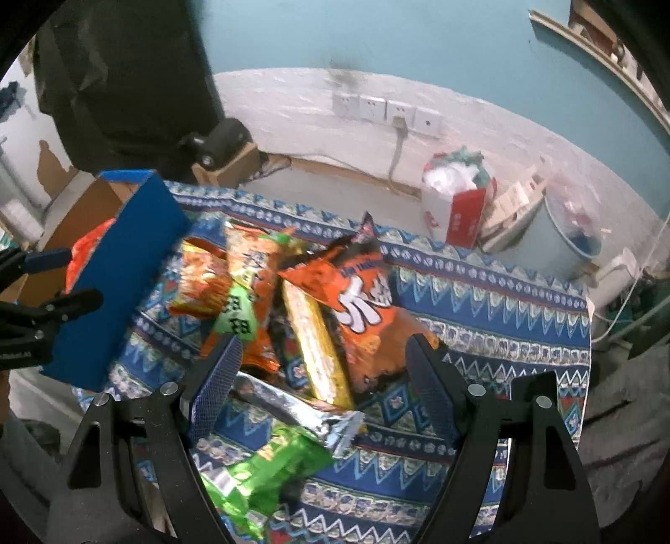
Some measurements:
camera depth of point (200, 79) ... 68 cm
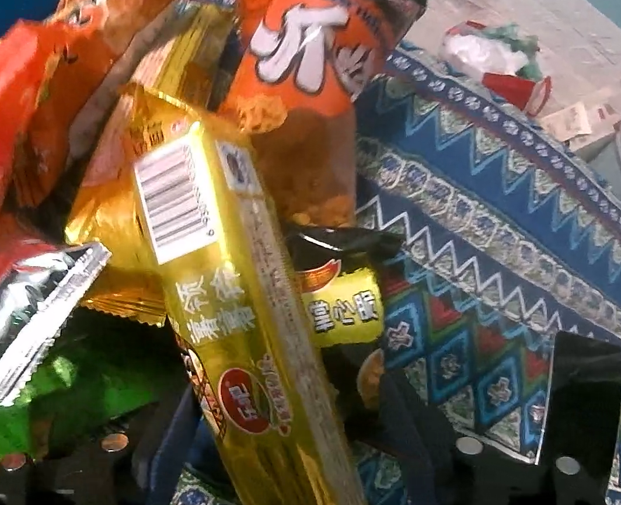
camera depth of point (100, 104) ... 15 cm
